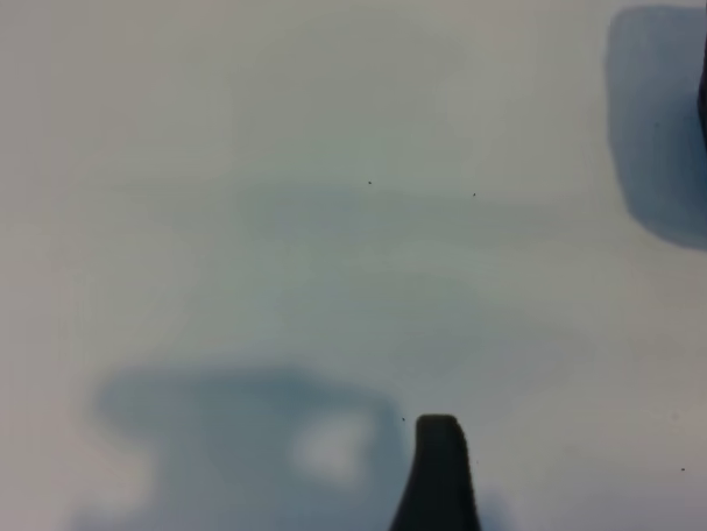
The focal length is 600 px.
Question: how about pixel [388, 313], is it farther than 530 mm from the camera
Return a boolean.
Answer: false

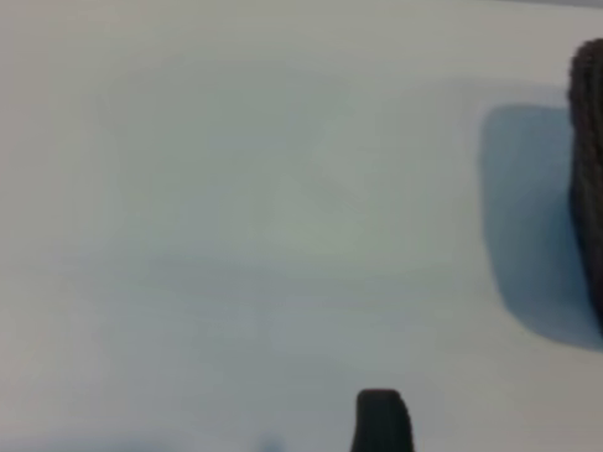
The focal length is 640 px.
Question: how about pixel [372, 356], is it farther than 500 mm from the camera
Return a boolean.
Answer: false

